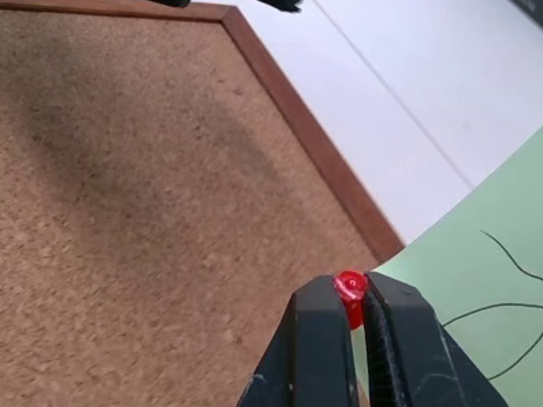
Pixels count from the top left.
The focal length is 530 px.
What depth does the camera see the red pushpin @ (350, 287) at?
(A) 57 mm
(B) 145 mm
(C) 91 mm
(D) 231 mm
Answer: (C) 91 mm
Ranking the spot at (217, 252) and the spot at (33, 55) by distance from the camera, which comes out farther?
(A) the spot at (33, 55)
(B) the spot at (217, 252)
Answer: (A) the spot at (33, 55)
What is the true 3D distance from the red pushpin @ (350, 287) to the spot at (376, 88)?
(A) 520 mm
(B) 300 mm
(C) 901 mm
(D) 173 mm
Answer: (B) 300 mm
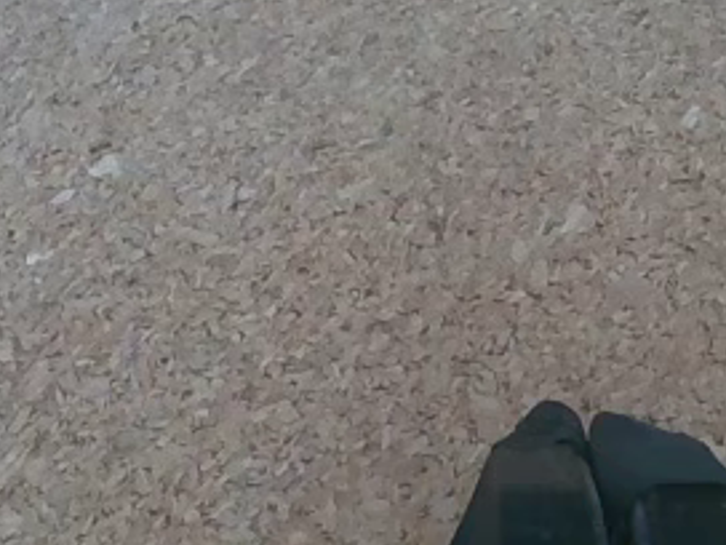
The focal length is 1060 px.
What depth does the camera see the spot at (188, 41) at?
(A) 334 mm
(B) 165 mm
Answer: (B) 165 mm
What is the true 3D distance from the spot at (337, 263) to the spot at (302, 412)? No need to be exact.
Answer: 22 mm
